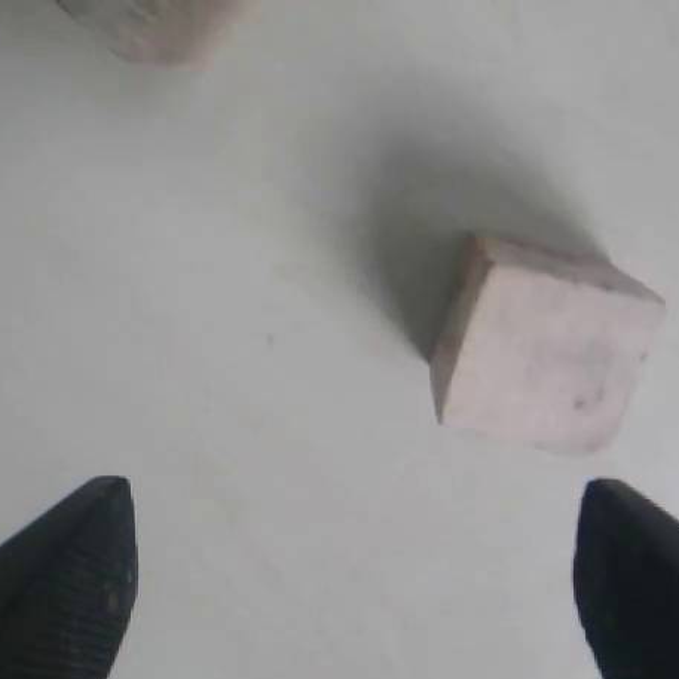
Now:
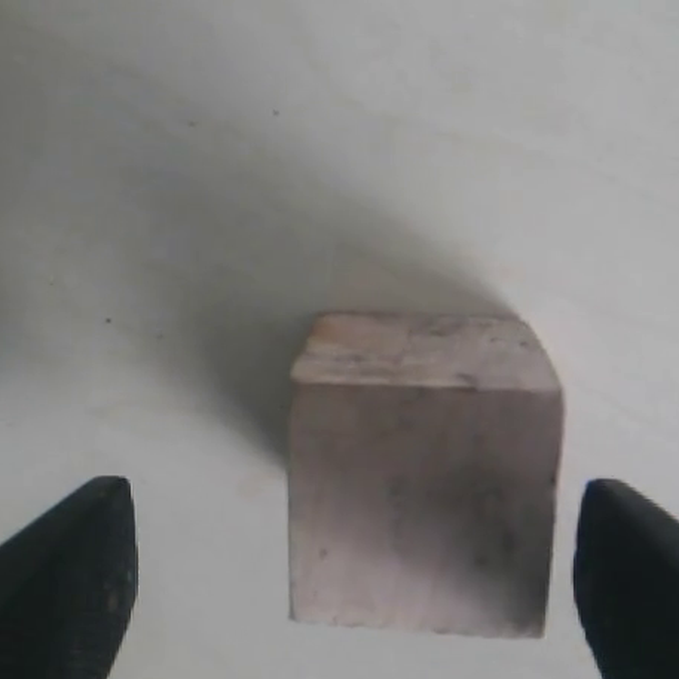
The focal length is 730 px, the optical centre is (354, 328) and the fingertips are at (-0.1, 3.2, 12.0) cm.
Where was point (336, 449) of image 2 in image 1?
[507, 313]
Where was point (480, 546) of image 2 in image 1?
[582, 393]
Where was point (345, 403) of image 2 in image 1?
[524, 283]
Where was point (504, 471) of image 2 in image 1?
[616, 348]
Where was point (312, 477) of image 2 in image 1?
[484, 328]
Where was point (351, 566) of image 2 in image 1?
[493, 392]
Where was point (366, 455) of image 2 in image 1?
[528, 320]
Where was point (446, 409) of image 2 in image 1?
[589, 300]
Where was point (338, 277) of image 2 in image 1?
[493, 209]
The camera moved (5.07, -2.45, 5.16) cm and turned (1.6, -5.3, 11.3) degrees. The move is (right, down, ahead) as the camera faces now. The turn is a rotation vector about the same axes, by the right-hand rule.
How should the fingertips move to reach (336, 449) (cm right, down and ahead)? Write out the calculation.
Match in image 1: (507, 313)
Lens distortion: small
Corrected for the turn = (507, 313) rotated by (-1.6, 5.3, -11.3) degrees = (574, 296)
Shift in x = 574 - 336 = 238 px
Pixels from centre = 574 - 354 = 220 px
Depth = (focal length * move right - pixels from centre * move ahead) / shift = (730 * 5.07 - 220 * 5.16) / 238 = (3701.1 - 1135.2) / 238 = 2565.9 / 238 = 10.8 cm
Right of the camera = (x - centre x) * depth / focal length = (336 - 354) * 10.8 / 730 = -0.3 cm
Down from the camera = (y - centre y) * depth / focal length = (449 - 328) * 10.8 / 730 = 1.8 cm
Offset = (right, down, depth) - fingertips = (-0.3, 1.8, 10.8) - (-0.1, 3.2, 12.0) = (-0.2, -1.4, -1.2) cm
If I closed now, would that point be between the fingertips? maybe
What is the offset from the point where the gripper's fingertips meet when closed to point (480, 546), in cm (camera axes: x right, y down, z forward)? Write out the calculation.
Match in image 1: (582, 393)
Lens distortion: small
Corrected for the turn = (582, 393) rotated by (-1.6, 5.3, -11.3) degrees = (670, 362)
Shift in x = 670 - 480 = 190 px
Pixels from centre = 670 - 354 = 316 px
Depth = (focal length * move right - pixels from centre * move ahead) / shift = (730 * 5.07 - 316 * 5.16) / 190 = (3701.1 - 1630.56) / 190 = 2070.54 / 190 = 10.9 cm
Right of the camera = (x - centre x) * depth / focal length = (480 - 354) * 10.9 / 730 = 1.9 cm
Down from the camera = (y - centre y) * depth / focal length = (546 - 328) * 10.9 / 730 = 3.3 cm
Offset = (right, down, depth) - fingertips = (1.9, 3.3, 10.9) - (-0.1, 3.2, 12.0) = (2.0, 0.1, -1.1) cm
If I closed now, would that point be between the fingertips? yes
